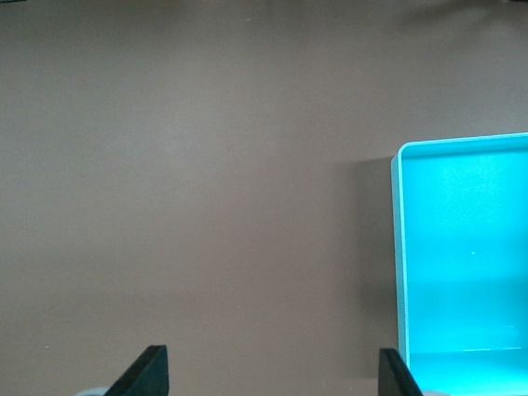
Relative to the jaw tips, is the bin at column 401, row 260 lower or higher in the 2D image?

higher

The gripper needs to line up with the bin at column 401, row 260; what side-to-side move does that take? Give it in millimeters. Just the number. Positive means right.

140

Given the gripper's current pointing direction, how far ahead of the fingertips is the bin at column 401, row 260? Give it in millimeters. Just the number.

285

